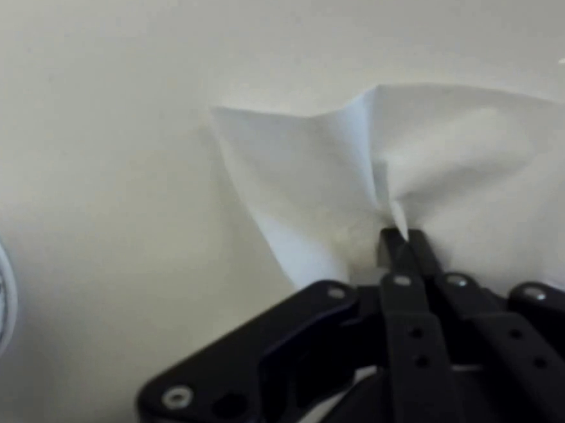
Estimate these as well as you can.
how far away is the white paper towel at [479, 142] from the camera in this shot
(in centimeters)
15.6 centimetres
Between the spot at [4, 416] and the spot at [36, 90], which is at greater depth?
the spot at [4, 416]
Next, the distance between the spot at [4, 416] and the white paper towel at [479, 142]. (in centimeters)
20.9 centimetres
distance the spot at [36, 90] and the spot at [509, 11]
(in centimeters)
15.9 centimetres
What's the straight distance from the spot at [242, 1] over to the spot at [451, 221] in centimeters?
10.2 centimetres
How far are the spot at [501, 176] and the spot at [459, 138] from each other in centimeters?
2.0 centimetres
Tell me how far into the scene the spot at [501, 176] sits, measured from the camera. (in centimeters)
15.9 centimetres
